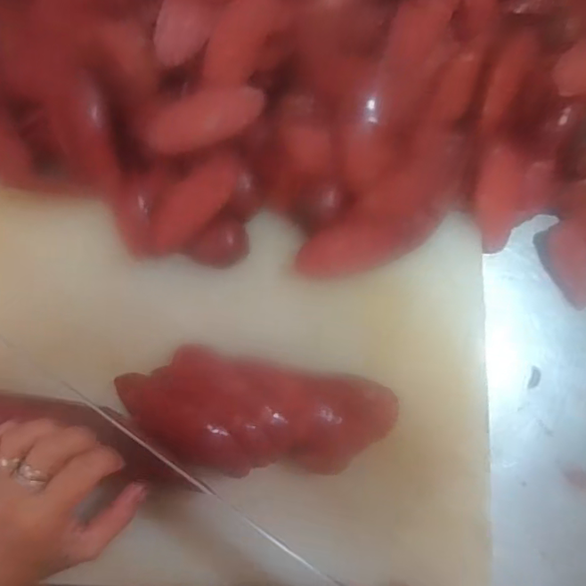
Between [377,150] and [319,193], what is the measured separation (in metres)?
0.050

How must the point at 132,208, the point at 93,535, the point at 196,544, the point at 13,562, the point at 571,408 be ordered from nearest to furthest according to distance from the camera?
1. the point at 13,562
2. the point at 93,535
3. the point at 196,544
4. the point at 132,208
5. the point at 571,408

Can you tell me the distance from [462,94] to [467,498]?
29.5cm

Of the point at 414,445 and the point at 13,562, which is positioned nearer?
the point at 13,562

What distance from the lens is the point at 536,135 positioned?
475 mm

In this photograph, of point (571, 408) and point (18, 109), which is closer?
point (18, 109)

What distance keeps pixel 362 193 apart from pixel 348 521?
24.3 cm

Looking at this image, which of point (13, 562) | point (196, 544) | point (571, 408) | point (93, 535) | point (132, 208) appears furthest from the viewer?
point (571, 408)

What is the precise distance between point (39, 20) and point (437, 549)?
48.7cm

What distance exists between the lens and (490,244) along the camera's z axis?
1.629 ft

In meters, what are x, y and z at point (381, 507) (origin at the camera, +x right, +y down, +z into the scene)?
(0.064, 0.157, 0.392)

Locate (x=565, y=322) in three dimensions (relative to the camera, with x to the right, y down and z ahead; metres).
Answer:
(0.222, 0.030, 0.497)

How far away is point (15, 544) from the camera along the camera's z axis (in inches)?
10.93

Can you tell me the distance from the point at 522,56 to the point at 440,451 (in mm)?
296

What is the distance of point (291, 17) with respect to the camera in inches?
15.94

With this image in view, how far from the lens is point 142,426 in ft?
1.191

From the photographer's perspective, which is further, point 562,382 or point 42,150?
point 562,382

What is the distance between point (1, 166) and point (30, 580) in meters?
0.322

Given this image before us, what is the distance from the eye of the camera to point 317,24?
406mm

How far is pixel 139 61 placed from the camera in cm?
39.3

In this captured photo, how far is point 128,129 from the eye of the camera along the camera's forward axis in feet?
1.313

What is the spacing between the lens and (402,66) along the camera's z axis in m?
0.429

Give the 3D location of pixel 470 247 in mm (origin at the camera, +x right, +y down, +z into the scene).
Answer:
(136, -32, 468)
